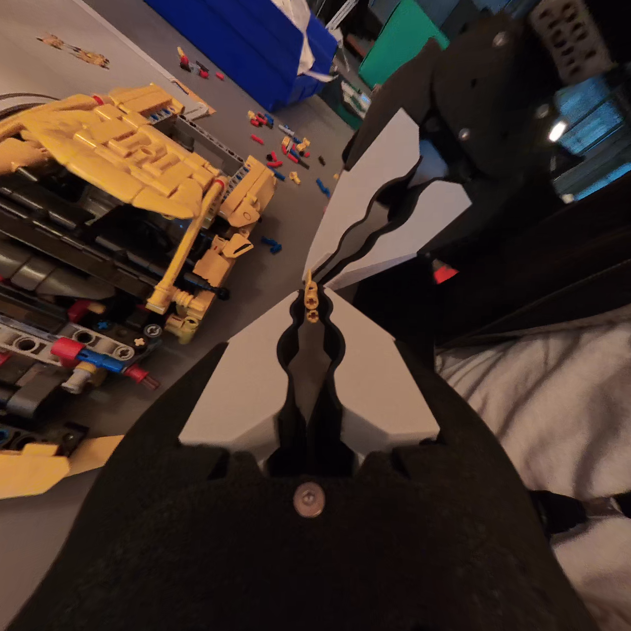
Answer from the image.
Input: Q: distance between the point at 114,290 and the point at 332,231 in cm?
Output: 10.9cm
Input: Find the distance between the point at 598,592 and the camera. Measure in cm.
Output: 12.8cm
Input: Looking at this photo, what's the depth of the point at 626,299 in cm?
Output: 17.9cm
Input: Tell me the distance from the viewpoint to the point at 114,290. Measure in cm.
Output: 11.4cm
Input: The point at 39,99: less than 35cm from camera? (Y/N)
Output: Y
Input: The point at 584,189 and the point at 332,231: which is further from the camera?
Output: the point at 584,189
Input: Tell me how far it is between the point at 626,299 and the point at 598,439. Measure in cm.
Output: 9.6cm
Input: Please verify whether the lens is less than 8cm from the point at 598,439. (Y/N)
Output: N
